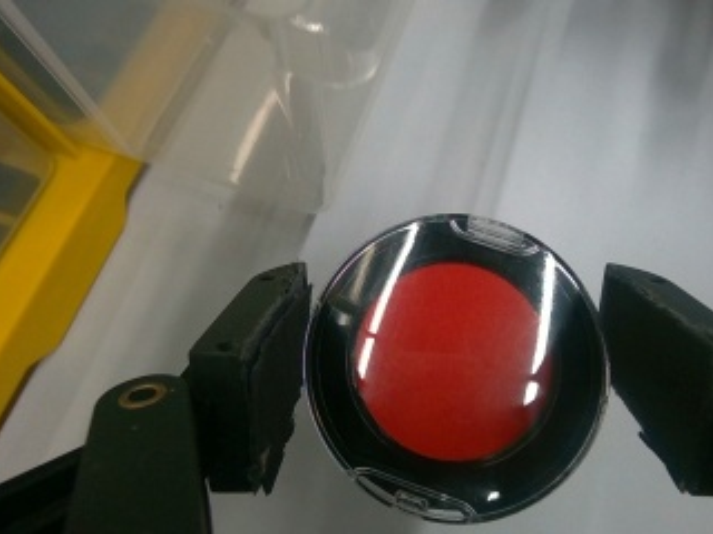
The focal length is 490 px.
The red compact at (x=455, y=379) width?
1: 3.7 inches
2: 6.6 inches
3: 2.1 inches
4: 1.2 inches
3
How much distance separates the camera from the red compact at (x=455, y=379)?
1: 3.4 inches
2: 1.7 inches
1
